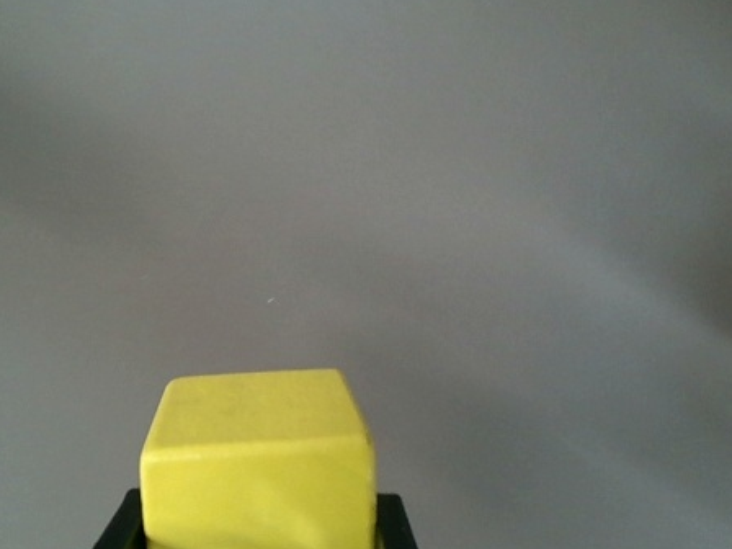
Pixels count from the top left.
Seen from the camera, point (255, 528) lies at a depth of 14.0 cm.
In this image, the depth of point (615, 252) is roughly 39.5 cm.
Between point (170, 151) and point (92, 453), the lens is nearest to point (170, 151).
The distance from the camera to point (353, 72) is 36.5 cm.
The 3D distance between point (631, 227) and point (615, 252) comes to 1.7 cm.
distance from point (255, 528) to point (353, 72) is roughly 28.4 cm
